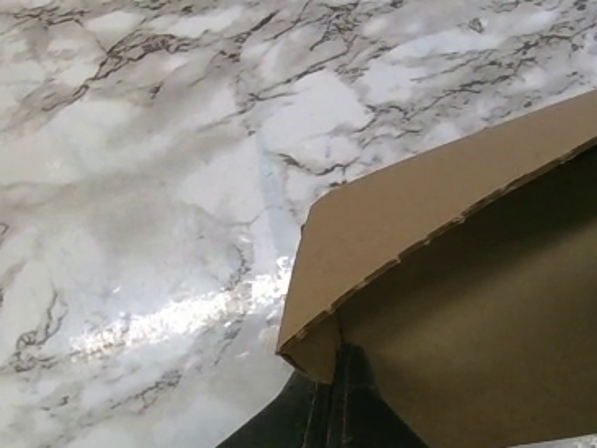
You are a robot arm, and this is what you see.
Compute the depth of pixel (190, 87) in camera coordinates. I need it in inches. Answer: 10.8
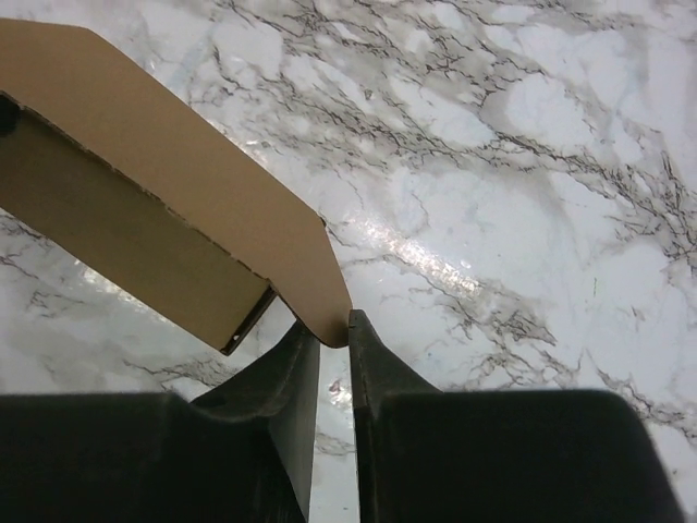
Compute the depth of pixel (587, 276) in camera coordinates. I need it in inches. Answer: 11.6
